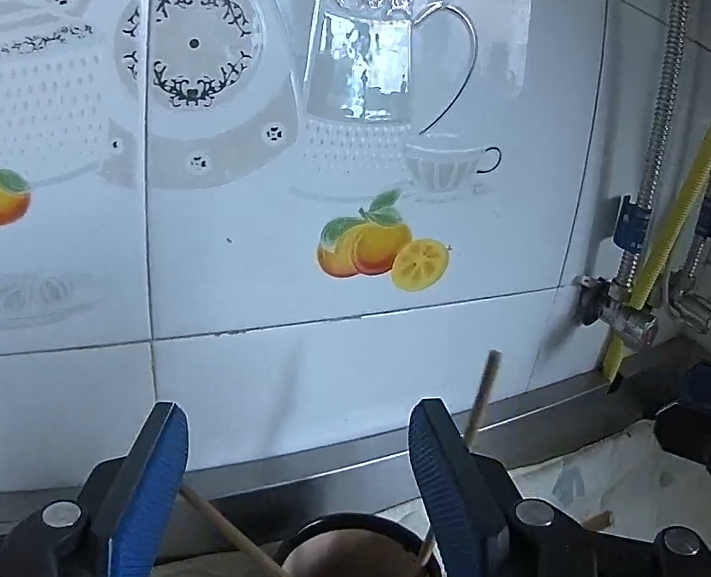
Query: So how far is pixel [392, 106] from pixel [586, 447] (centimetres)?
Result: 44.0 cm
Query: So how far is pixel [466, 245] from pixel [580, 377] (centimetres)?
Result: 25.0 cm
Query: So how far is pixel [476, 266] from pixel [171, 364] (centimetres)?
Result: 22.1 cm
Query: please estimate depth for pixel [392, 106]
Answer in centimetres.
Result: 29.3 cm
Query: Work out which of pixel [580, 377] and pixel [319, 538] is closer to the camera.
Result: pixel [319, 538]
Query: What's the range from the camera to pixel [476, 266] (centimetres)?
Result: 37.8 cm
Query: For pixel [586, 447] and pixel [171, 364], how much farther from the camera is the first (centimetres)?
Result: 23.3 cm
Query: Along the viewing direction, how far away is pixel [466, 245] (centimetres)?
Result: 36.5 cm
